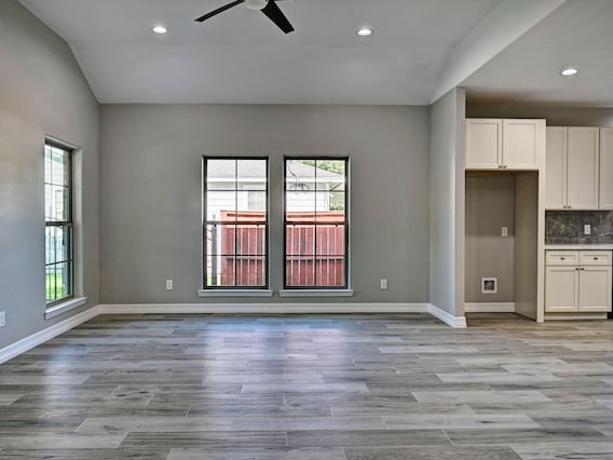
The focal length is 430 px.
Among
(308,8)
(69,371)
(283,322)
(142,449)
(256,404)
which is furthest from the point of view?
(283,322)

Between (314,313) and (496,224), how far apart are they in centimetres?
265

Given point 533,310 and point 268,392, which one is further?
point 533,310

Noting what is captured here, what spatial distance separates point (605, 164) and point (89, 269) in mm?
6446

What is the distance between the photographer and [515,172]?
17.4ft

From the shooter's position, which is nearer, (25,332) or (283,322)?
(25,332)

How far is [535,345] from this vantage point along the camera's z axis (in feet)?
13.6

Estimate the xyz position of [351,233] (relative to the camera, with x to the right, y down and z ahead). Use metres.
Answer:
(0.58, 0.05, 5.62)

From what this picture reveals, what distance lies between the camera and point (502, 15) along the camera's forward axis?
145 inches

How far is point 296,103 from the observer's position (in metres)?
5.52

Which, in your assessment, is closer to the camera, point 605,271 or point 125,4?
point 125,4

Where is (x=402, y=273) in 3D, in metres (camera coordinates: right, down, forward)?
(1.25, 0.58, 5.67)

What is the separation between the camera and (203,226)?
5.57 metres

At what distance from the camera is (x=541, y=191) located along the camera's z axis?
5.10 meters

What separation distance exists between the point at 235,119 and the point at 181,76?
85 centimetres

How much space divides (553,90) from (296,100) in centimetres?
297

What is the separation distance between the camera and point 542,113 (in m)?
5.62

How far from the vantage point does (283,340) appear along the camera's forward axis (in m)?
4.22

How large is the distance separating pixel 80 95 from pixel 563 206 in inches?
234

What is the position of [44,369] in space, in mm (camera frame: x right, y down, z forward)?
(-2071, 1106, 3323)

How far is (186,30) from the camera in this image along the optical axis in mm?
4288

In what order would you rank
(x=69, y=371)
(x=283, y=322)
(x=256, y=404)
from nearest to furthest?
(x=256, y=404)
(x=69, y=371)
(x=283, y=322)

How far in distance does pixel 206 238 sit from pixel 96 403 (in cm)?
306
